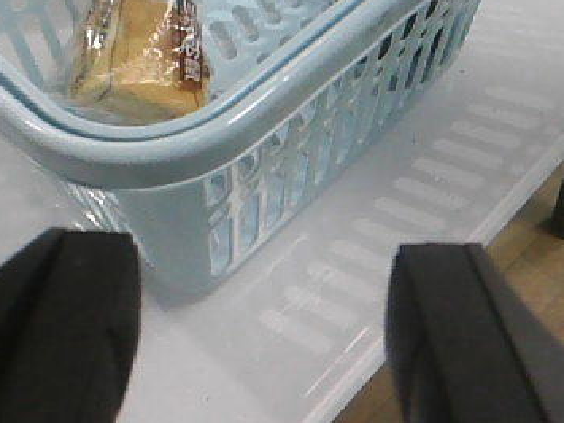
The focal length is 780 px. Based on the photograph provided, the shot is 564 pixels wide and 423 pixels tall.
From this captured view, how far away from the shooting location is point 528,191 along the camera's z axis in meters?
0.467

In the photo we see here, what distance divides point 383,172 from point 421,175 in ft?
0.075

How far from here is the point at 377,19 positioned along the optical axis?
29.4 centimetres

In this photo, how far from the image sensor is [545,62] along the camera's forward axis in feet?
1.687

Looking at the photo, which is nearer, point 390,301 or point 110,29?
point 390,301

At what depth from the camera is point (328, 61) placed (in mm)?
284

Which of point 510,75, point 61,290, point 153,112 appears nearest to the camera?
point 61,290

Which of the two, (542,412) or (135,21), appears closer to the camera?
(542,412)

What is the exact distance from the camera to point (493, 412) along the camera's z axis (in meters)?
0.082

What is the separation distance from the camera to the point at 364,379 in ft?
1.363

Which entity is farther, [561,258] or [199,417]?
[561,258]

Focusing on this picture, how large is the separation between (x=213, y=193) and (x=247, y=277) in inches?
3.26

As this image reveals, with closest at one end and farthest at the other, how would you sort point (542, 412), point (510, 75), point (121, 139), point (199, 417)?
point (542, 412), point (121, 139), point (199, 417), point (510, 75)

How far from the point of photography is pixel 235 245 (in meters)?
0.407

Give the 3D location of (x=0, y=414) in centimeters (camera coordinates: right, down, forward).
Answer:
(-2.9, 2.0, 8.3)

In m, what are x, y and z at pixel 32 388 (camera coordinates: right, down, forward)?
(-0.026, 0.019, 0.086)

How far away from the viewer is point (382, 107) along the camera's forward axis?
43.9cm

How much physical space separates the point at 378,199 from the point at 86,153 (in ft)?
0.793

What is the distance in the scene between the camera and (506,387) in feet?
0.280

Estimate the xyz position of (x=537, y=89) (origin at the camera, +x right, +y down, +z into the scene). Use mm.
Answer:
(166, -79, 503)

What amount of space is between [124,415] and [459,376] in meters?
0.343

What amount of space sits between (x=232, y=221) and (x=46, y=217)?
0.137m

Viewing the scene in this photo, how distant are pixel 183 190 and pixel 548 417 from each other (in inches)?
9.76
